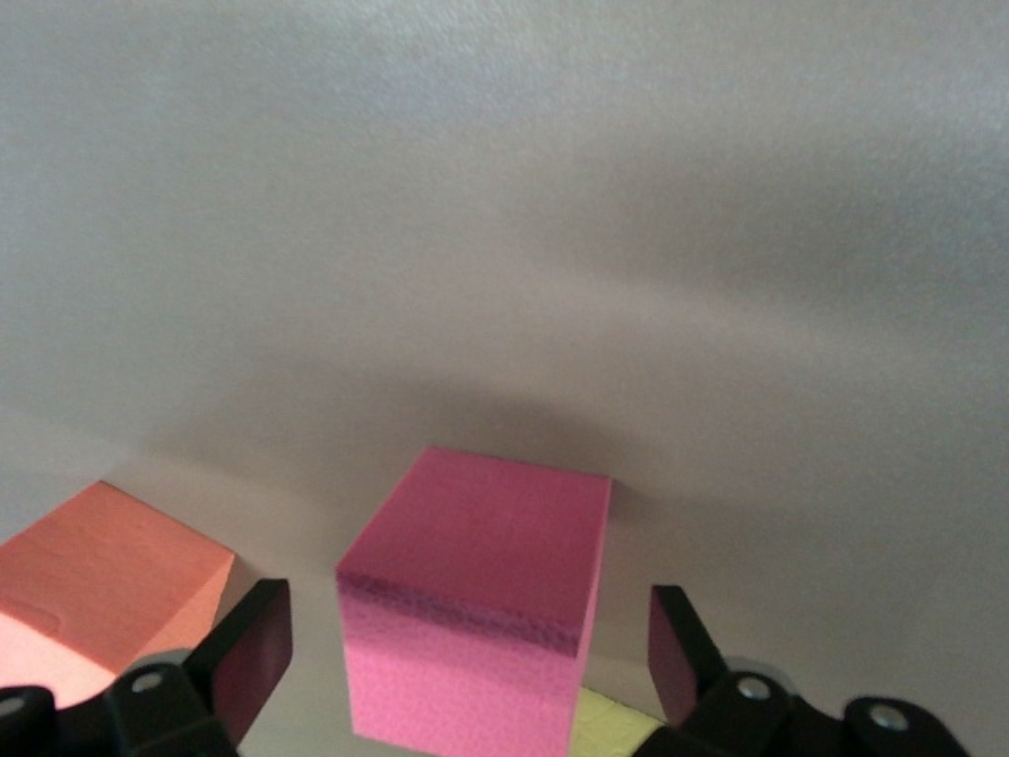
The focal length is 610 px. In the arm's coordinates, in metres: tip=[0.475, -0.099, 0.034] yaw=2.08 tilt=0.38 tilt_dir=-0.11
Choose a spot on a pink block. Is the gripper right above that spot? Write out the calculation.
Pink block: pixel (467, 584)
Where the gripper would land: (471, 616)
Error right in the picture ~ 0.004 m
Error up in the picture ~ 0.023 m
Picture right, in the arm's axes = (cos(yaw), sin(yaw)) = (cos(2.08), sin(2.08)) = (-0.487, 0.873)
Picture up, in the arm's axes = (-sin(yaw), cos(yaw)) = (-0.873, -0.487)
Move = error right * picture right + error up * picture up = 0.004 * (-0.487, 0.873) + 0.023 * (-0.873, -0.487) = (-0.022, -0.008) m
New position = tip + move = (0.475, -0.099) + (-0.022, -0.008) = (0.453, -0.107) m
Distance to move = sqrt((-0.022)**2 + (-0.008)**2) = 0.023 m
Lined up (within 0.02 m)? 0.023 >= 0.02, so no
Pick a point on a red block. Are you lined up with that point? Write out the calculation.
Red block: pixel (111, 584)
Where the gripper would land: (471, 616)
Error right in the picture ~ -0.133 m
Error up in the picture ~ -0.020 m (measured parallel to the ground, though from here the point appears above the landing spot)
Picture right, in the arm's axes = (cos(yaw), sin(yaw)) = (cos(2.08), sin(2.08)) = (-0.487, 0.873)
Picture up, in the arm's axes = (-sin(yaw), cos(yaw)) = (-0.873, -0.487)
Move = error right * picture right + error up * picture up = -0.133 * (-0.487, 0.873) + (-0.020) * (-0.873, -0.487) = (0.082, -0.106) m
New position = tip + move = (0.475, -0.099) + (0.082, -0.106) = (0.557, -0.205) m
Distance to move = sqrt(0.082**2 + (-0.106)**2) = 0.134 m
Lined up (within 0.02 m)? 0.134 >= 0.02, so no
